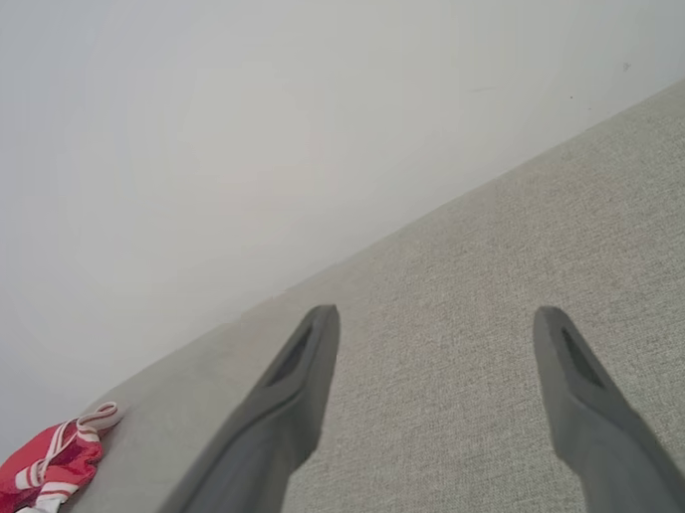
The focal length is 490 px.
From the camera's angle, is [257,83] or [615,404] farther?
[257,83]

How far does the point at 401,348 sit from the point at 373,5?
410mm

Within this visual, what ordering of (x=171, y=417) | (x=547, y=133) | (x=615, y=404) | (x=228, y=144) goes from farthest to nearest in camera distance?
(x=228, y=144), (x=547, y=133), (x=171, y=417), (x=615, y=404)

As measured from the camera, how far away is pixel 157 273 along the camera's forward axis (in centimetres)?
82.4

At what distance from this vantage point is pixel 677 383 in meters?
0.168

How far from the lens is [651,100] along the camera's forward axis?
1.137 ft

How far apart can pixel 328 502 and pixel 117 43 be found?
1.938ft

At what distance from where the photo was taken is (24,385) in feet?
3.486

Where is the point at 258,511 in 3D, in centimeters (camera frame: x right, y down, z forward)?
(-1.2, 3.6, 7.1)

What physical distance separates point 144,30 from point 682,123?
0.578 meters

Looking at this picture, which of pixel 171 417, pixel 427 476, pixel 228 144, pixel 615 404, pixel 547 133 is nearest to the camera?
pixel 615 404

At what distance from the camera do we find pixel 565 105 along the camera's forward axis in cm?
54.9

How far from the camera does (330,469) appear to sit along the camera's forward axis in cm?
26.6

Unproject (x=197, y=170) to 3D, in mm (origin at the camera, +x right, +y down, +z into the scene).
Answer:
(-189, -115, 704)

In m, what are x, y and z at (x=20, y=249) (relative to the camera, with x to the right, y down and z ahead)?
(-0.491, -0.011, 0.849)

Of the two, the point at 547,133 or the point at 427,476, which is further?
the point at 547,133

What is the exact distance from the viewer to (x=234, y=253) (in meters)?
0.770

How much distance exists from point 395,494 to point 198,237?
60.7cm

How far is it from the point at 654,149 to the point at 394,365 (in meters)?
0.213

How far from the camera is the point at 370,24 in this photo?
1.815 ft

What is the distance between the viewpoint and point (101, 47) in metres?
0.639

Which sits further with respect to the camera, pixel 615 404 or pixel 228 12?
pixel 228 12

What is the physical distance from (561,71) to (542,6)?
0.237 feet
